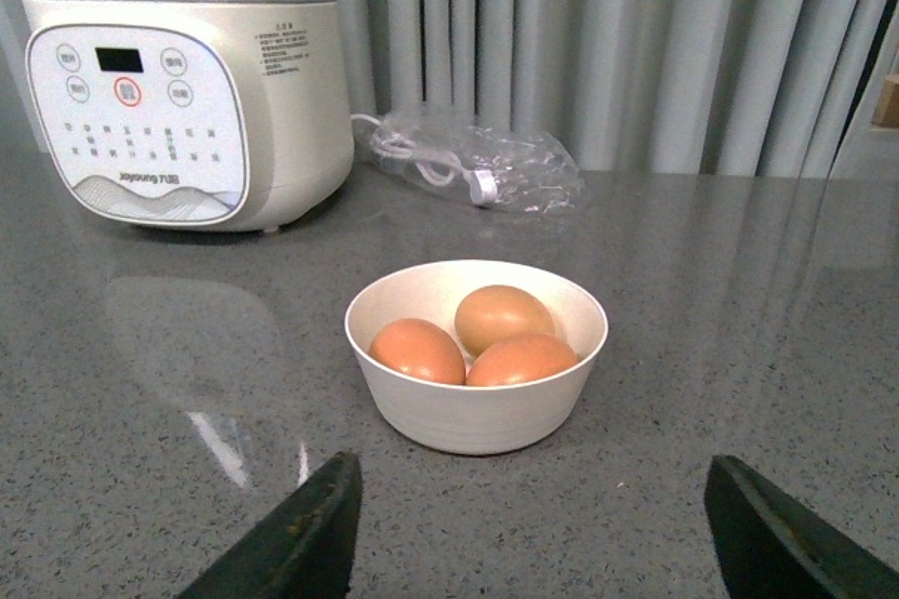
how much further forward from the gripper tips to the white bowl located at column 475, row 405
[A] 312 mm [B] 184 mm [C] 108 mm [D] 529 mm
C
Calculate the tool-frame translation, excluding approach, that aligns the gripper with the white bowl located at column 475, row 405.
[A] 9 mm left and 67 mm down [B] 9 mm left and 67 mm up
A
